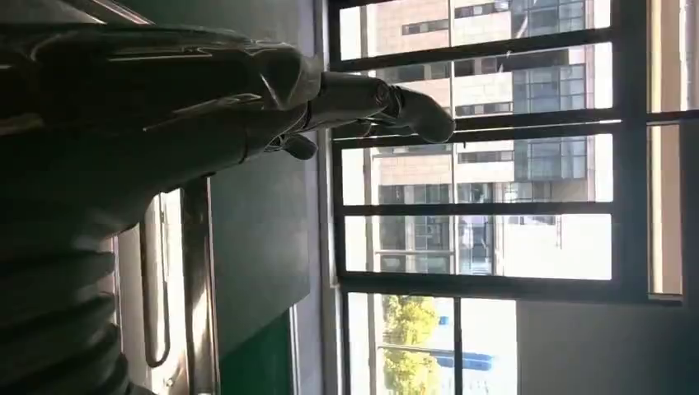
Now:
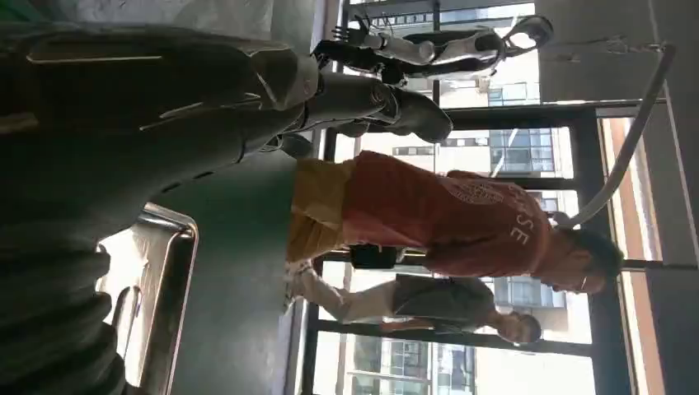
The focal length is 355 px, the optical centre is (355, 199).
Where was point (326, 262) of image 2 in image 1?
[344, 151]
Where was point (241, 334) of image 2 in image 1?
[272, 196]
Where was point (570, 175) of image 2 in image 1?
[606, 25]
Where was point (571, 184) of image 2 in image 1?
[606, 35]
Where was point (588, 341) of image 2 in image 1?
[609, 199]
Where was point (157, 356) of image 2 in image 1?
[192, 193]
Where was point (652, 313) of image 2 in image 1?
[680, 165]
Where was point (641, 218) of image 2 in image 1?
[684, 64]
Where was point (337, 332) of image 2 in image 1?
[362, 215]
